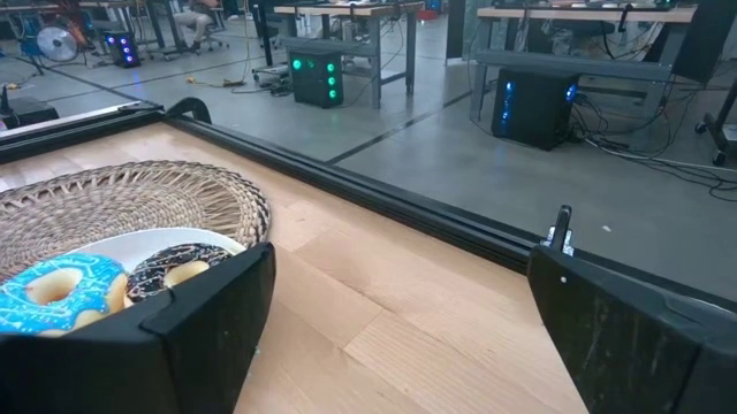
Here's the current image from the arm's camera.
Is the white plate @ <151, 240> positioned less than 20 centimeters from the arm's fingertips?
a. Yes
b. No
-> b
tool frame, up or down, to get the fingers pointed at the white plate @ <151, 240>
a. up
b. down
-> b
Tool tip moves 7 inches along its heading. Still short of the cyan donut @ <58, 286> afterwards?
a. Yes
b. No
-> b
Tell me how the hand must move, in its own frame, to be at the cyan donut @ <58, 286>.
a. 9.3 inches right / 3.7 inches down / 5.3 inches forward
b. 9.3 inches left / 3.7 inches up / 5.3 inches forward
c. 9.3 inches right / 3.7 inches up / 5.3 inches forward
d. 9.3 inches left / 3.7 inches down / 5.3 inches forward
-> d
